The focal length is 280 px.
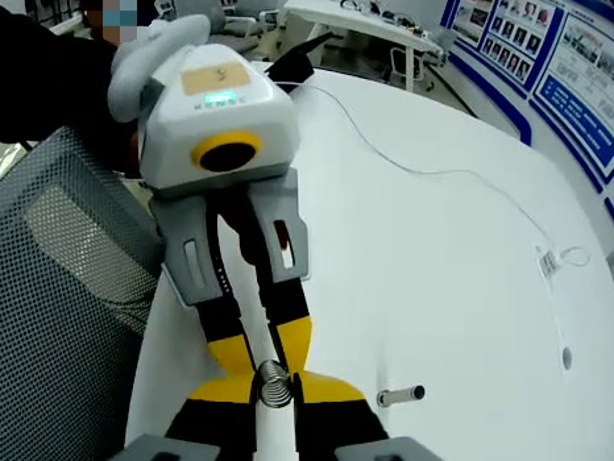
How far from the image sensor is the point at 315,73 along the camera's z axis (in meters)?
0.613

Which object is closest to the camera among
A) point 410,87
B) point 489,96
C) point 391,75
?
point 410,87

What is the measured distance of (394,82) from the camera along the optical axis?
2.147m

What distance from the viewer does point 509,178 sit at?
518 millimetres

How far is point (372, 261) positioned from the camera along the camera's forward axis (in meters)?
0.302

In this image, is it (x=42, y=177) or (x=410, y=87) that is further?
(x=410, y=87)

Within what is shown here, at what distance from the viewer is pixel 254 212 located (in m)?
0.146

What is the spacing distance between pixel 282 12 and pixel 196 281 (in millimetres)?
2822

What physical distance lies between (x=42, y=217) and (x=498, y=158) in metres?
0.826

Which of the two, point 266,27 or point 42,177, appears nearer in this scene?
point 42,177

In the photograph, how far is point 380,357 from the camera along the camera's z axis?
23.8 centimetres

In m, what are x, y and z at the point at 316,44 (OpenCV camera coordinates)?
(0.033, -0.417, 0.523)

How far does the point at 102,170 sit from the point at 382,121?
19.04 inches

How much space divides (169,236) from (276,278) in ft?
0.198

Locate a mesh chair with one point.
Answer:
[49, 260]

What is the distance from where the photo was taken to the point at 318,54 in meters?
2.232

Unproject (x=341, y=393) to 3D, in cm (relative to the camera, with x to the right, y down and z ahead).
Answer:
(1.3, 5.5, 8.4)

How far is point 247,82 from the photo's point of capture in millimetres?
96
